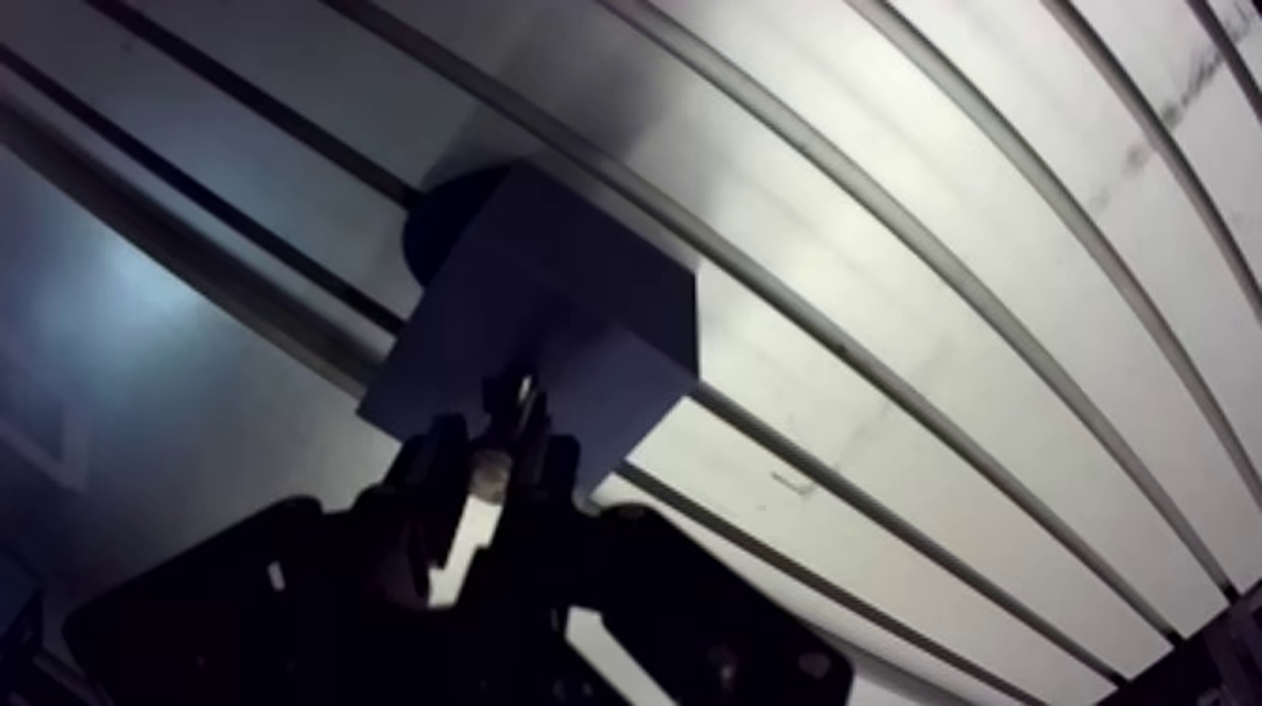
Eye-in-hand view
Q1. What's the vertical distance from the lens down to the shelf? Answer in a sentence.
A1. The camera is at 9.3 in.

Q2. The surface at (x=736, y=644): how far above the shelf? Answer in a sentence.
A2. Its height is 6.8 in.

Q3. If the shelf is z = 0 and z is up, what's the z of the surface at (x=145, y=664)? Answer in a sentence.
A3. Its height is 7.4 in.

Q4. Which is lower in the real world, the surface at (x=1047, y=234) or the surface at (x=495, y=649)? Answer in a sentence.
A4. It's the surface at (x=1047, y=234).

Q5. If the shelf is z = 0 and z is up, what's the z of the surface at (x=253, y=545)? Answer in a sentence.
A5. Its height is 6.2 in.

